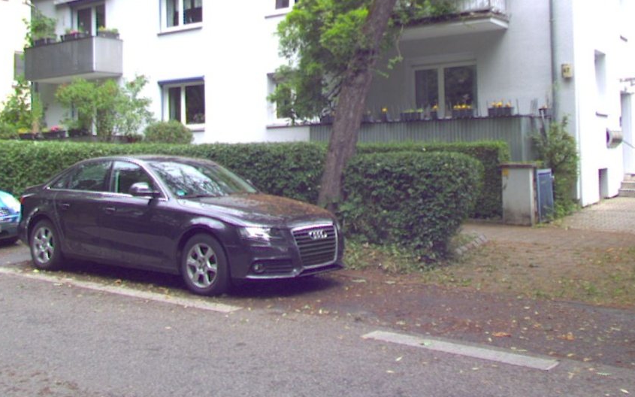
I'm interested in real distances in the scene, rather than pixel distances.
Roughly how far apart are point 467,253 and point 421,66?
8.35 meters

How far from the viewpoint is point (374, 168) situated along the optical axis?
977 cm

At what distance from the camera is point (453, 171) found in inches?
360

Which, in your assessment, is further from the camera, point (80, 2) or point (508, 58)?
point (80, 2)

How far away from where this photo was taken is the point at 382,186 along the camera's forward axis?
965 cm

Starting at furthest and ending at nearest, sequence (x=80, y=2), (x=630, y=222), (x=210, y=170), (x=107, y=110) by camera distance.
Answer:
(x=80, y=2) > (x=107, y=110) > (x=630, y=222) > (x=210, y=170)

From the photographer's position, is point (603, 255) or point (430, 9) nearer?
point (603, 255)

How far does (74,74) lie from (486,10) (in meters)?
12.9

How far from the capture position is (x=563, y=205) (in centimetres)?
1412

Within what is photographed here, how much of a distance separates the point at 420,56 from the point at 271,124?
462 cm

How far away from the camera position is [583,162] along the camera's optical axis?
15.3 m

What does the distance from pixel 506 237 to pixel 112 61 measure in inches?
596

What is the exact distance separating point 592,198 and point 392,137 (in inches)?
173

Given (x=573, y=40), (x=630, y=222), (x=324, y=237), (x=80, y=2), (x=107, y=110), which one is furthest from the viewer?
(x=80, y=2)

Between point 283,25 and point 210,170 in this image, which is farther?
point 283,25

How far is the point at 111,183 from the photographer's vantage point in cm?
866

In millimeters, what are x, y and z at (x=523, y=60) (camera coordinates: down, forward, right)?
(-2870, 15911, 4391)

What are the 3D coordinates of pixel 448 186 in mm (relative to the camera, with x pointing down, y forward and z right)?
(-146, 9156, 1584)

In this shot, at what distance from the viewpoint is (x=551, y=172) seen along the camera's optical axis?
1380cm

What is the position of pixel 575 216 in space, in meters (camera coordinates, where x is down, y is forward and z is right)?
(0.30, 14.41, 4.86)

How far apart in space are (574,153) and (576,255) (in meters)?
5.11

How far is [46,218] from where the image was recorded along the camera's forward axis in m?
9.59

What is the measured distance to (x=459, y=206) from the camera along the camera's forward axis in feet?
30.5
